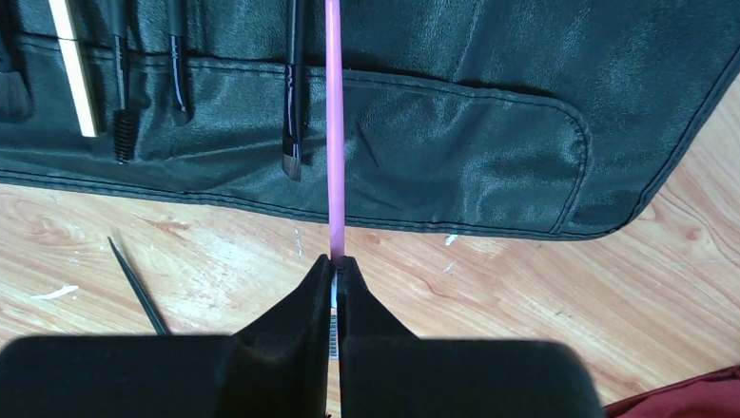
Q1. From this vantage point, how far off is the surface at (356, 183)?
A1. It's 20.1 centimeters away.

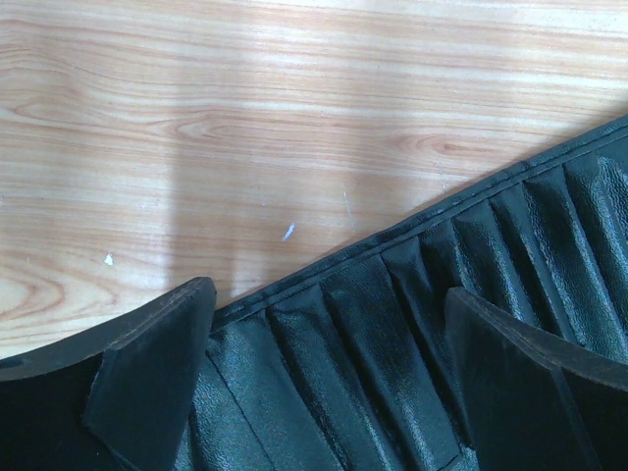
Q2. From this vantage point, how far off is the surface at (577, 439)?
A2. It's 6.6 centimeters away.

